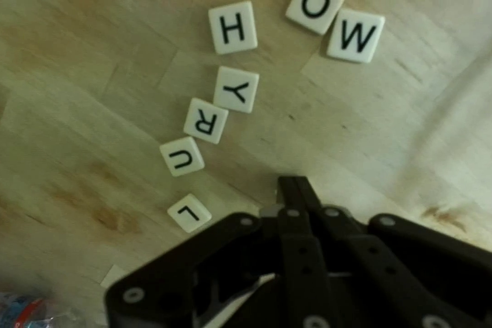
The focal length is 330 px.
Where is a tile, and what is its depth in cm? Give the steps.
Pixel: (231, 17)
Edge pixels: (211, 31), (255, 24)
Apparent span = sqrt((255 - 211)^2 + (31 - 24)^2) = 45 px
True span: about 1.9 cm
Distance = focal length * true span / apparent span = 330 * 1.9 / 45 = 13.9 cm
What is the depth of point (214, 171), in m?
0.179
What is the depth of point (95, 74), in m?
0.166
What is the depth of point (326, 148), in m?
0.165
